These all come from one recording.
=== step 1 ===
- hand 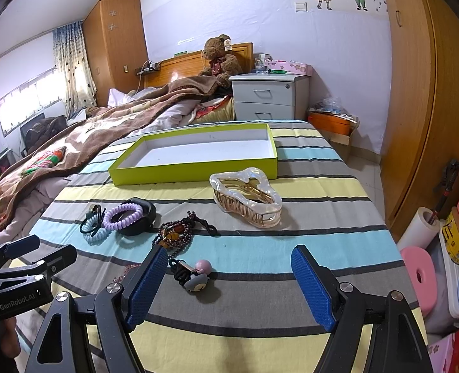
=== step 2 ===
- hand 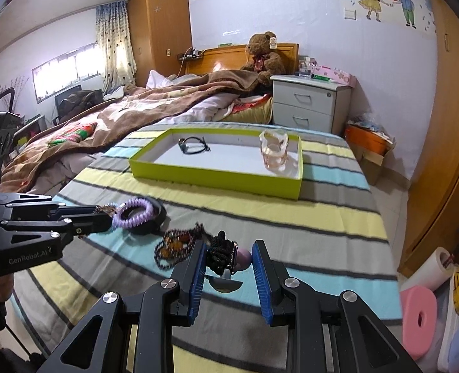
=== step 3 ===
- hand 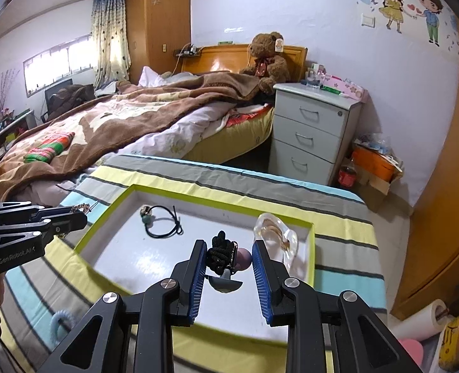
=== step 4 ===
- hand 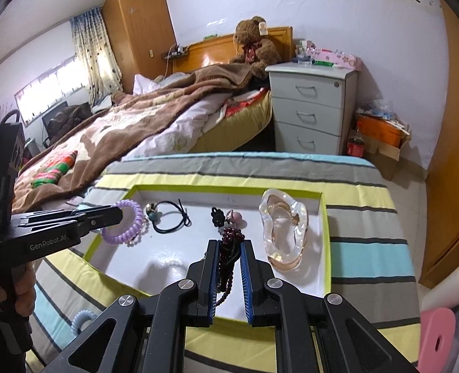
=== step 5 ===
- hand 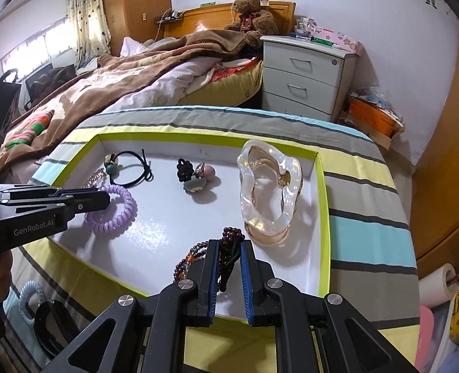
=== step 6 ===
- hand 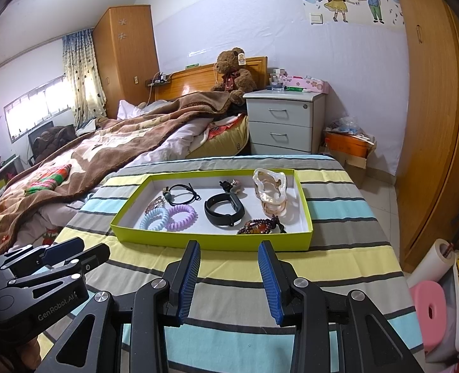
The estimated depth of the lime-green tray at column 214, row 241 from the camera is 22.0 cm.
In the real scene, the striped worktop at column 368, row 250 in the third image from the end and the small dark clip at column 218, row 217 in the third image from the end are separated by 18.4 cm, point to point.
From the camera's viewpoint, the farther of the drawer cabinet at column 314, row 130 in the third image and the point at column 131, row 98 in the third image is the point at column 131, row 98 in the third image.
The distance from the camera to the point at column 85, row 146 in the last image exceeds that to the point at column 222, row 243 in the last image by 77.1 cm.
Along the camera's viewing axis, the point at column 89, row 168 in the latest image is 66.6 cm out.
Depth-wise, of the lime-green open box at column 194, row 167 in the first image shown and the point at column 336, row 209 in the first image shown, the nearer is the point at column 336, row 209 in the first image shown.
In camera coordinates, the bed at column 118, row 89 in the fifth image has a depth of 60.2 cm.
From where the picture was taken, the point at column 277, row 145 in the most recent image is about 108.2 cm away.
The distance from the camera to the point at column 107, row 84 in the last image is 190.8 cm.
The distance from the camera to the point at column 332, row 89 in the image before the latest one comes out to 67.7 cm.
